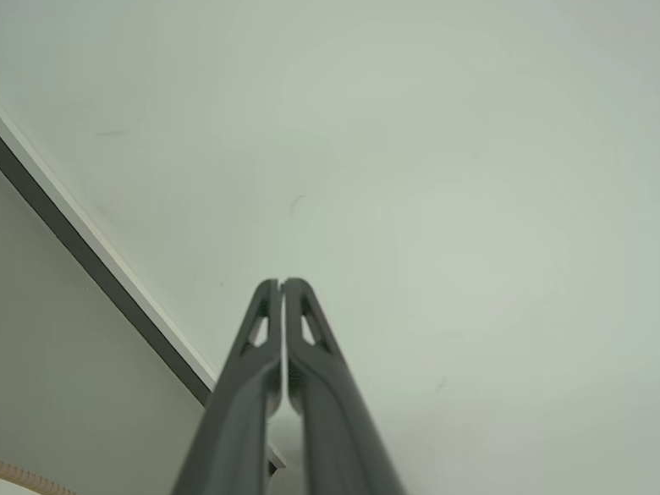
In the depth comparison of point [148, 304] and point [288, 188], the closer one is point [288, 188].
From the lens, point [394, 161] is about 22.0 inches away.
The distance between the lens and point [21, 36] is 18.7 inches.
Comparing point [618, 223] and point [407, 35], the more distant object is point [618, 223].
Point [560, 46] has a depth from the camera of 19.5 inches.
